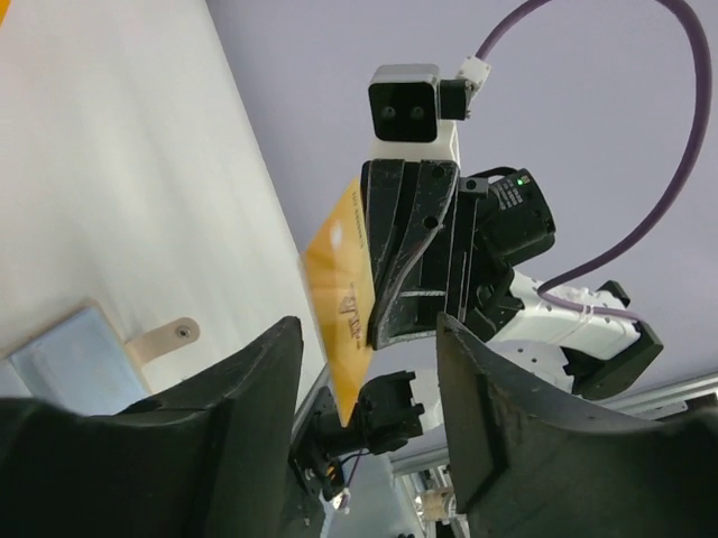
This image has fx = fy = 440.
- Let me know the depth of pixel (284, 240). Give it in inches.
- roughly 30.2 in
- What is the distance between the camera and pixel (230, 138), in inches?
- roughly 26.5 in
- Camera distance of pixel (132, 85), in inches?
- roughly 17.9 in
- How do pixel (221, 522) and pixel (552, 176) compare, which is closer to the camera?
- pixel (221, 522)
